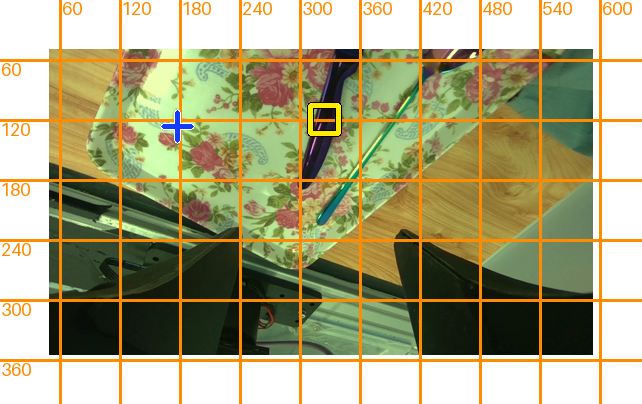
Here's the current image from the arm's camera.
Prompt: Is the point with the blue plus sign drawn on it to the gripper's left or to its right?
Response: Left.

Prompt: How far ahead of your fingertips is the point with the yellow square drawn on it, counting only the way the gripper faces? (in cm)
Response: Approximately 9.5 cm.

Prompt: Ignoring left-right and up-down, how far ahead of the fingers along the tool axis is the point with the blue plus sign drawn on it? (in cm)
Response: Approximately 9.5 cm.

